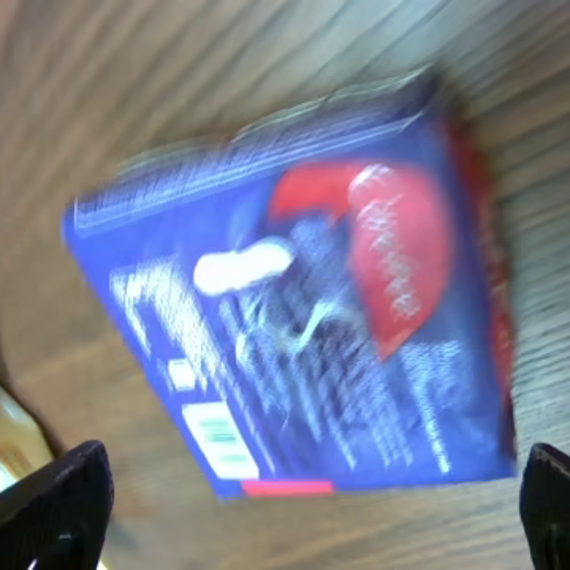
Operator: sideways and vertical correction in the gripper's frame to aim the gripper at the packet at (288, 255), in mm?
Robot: left 7 mm, then up 20 mm
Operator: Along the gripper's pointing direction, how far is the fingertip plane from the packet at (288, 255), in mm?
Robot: 58 mm
